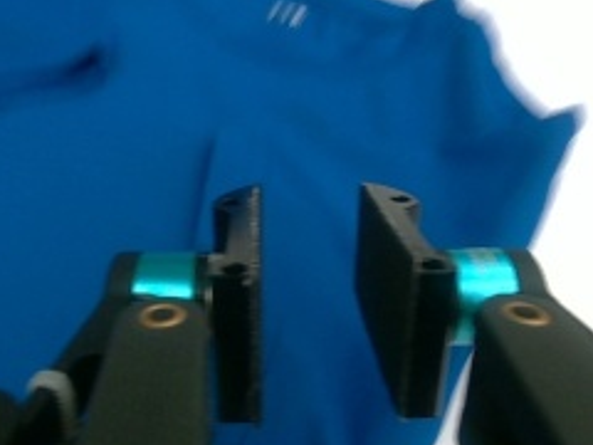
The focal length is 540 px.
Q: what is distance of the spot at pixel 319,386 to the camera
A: Roughly 0.147 meters.
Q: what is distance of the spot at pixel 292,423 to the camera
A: Roughly 0.142 meters.
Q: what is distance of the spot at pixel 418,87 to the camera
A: Roughly 0.204 meters.
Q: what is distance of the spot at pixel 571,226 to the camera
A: Roughly 0.184 meters.
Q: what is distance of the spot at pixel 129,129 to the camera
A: Roughly 0.190 meters.
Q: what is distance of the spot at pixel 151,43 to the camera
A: Roughly 0.212 meters.
